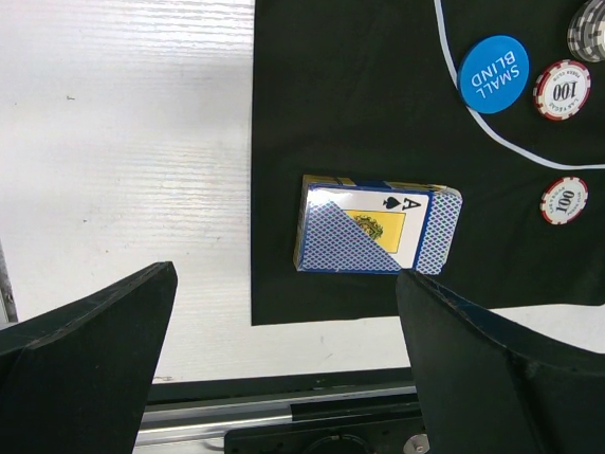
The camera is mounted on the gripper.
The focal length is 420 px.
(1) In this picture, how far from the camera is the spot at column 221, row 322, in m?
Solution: 0.324 metres.
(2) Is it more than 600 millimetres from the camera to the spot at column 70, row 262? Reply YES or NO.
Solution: NO.
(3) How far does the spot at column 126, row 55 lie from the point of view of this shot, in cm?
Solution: 24.3 centimetres.
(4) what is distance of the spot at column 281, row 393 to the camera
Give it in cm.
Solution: 37.8 centimetres.
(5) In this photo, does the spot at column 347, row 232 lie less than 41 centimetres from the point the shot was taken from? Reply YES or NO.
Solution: YES.
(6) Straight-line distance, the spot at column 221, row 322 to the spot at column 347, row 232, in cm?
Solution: 12.3 centimetres.
